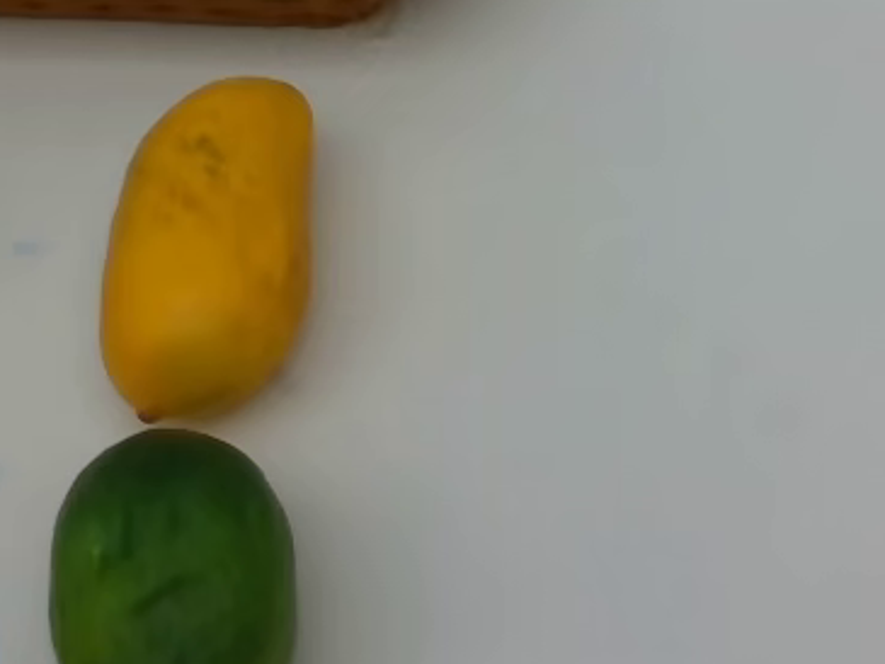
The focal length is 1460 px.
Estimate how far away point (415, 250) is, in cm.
46.6
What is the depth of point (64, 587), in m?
0.34
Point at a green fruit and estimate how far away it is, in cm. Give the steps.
Pixel: (173, 558)
Endpoints: (52, 596), (294, 596)
Span in pixels = 294 − 52 = 242 px
Actual span ≈ 5.5 cm
Distance = focal length × actual span ÷ span in pixels = 1460 × 5.5 ÷ 242 = 33.2 cm
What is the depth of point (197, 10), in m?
0.52
